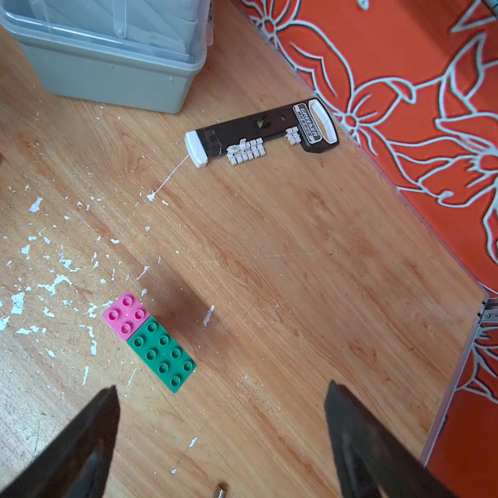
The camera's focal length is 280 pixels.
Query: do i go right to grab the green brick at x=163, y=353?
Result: no
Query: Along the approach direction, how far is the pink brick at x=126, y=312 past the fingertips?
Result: About 142 millimeters.
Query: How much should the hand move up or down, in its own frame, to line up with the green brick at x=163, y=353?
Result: It's 115 millimeters down in the gripper's frame.
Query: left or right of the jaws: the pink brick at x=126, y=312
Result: It's left for the pink brick at x=126, y=312.
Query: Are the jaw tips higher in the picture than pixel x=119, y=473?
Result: Yes.
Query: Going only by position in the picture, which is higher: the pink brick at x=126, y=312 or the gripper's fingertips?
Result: In the picture, the pink brick at x=126, y=312 appears higher than the gripper's fingertips.
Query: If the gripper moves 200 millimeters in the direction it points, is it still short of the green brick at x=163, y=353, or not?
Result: no
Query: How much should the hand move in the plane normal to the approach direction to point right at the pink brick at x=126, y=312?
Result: Move the gripper 92 millimeters left and 82 millimeters down.
